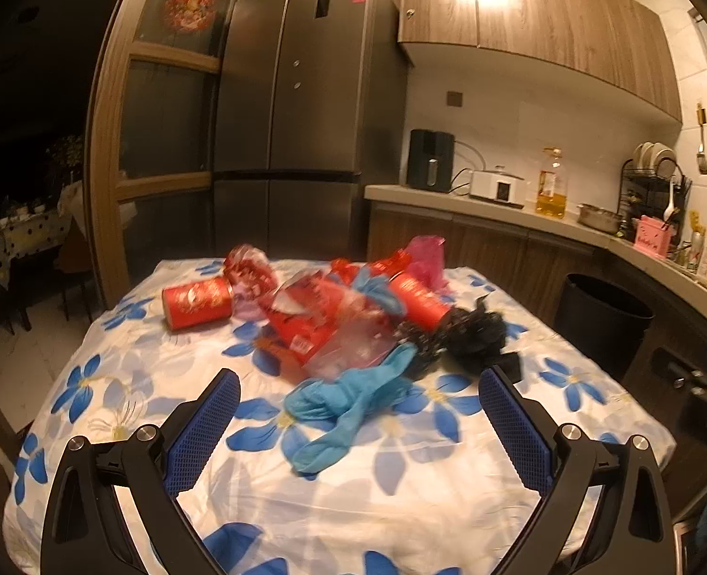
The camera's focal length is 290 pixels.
distance from camera to the flower-print worktop at column 123, row 388? Reply in plain English.
=> The flower-print worktop at column 123, row 388 sits 0.205 meters from the camera.
Distance of point column 161, row 133 from the lens? Reply in plain English.
=> From where the picture was taken, point column 161, row 133 is about 0.937 meters away.
camera to point column 477, row 253 distance pls
Reply in plain English.
=> From the look of it, point column 477, row 253 is 1.008 meters from the camera.
If you measured from the camera, would point column 421, row 211 or point column 489, row 124 be closer? Reply in plain English.
=> Between point column 421, row 211 and point column 489, row 124, the lens is nearest to point column 421, row 211.
depth check: point column 130, row 340 vs point column 360, row 411, which is farther
Reply in plain English.
=> Between point column 360, row 411 and point column 130, row 340, the one that lies farther from the camera is point column 130, row 340.
